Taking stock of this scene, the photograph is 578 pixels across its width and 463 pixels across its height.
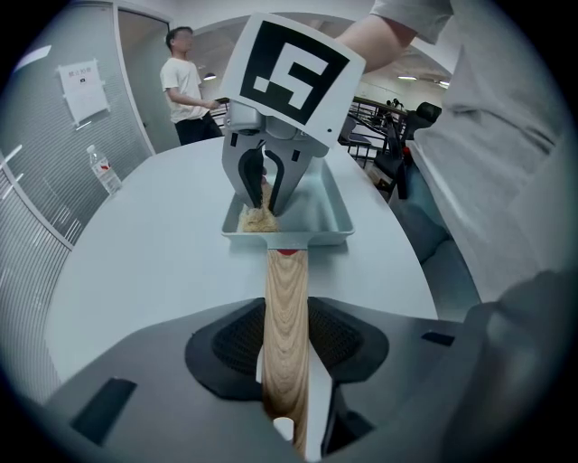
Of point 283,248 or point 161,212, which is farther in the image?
point 161,212

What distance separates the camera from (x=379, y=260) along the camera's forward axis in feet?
0.508

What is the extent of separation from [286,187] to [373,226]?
0.483 feet

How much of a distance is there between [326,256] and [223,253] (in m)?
0.130

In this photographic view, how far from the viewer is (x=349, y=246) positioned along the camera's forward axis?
17.1cm

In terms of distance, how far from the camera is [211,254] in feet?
0.535

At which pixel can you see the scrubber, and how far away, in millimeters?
(257, 218), 174 millimeters

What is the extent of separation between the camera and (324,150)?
11.6 cm

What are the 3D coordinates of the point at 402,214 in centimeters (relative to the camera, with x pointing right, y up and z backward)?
(27.1, 4.1, -25.4)

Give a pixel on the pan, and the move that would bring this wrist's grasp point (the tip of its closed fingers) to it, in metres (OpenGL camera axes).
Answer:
(320, 218), offset (0.045, 0.075, -0.089)

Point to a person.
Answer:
(184, 85)

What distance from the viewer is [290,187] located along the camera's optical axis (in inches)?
6.10

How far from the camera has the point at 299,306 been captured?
0.318ft

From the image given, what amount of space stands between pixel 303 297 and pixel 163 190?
0.378 meters

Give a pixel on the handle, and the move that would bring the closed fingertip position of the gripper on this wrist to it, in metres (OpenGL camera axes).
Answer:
[284,307], offset (-0.008, -0.004, 0.013)

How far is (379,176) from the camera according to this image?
107.0 centimetres

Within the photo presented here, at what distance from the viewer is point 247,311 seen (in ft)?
0.249

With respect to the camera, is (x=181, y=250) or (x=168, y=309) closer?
(x=168, y=309)

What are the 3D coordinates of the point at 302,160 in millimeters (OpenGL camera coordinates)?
(19, 74, -129)

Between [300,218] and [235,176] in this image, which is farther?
[300,218]

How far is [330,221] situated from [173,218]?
10.44 inches

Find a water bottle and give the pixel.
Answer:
(107, 171)
